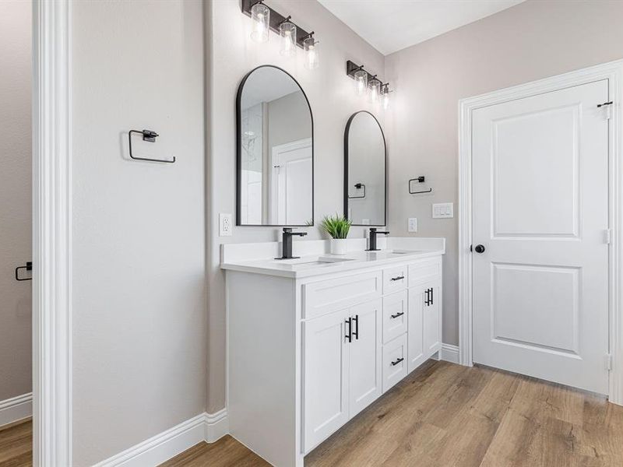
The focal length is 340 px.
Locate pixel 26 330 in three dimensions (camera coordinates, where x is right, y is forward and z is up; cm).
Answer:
(-165, 205, -56)

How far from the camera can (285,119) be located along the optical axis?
2209 millimetres

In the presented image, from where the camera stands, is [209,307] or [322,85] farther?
[322,85]

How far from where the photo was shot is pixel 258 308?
65.8 inches

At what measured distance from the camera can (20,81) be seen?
2.01 meters

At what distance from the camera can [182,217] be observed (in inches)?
68.5

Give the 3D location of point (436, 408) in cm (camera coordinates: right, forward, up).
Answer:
(76, 205, -106)

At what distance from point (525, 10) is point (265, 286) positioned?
2.68 m

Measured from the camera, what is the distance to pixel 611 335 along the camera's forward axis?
2.10 m

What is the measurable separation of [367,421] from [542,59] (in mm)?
2667

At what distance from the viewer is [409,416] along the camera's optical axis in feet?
6.43

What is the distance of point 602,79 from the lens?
6.91ft

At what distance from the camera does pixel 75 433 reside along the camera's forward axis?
4.65 feet

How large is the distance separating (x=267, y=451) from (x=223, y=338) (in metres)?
0.58

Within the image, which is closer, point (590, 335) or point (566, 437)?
point (566, 437)

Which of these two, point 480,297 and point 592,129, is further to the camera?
point 480,297

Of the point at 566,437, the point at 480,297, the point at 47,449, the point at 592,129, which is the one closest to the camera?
the point at 47,449

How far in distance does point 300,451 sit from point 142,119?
1662mm

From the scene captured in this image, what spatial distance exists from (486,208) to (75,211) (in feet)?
8.46

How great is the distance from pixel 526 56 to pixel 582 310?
182cm

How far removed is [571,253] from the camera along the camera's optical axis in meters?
2.24

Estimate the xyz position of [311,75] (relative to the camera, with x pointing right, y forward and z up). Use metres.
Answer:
(0.00, 2.40, 1.11)

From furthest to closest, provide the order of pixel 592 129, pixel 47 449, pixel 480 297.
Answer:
1. pixel 480 297
2. pixel 592 129
3. pixel 47 449
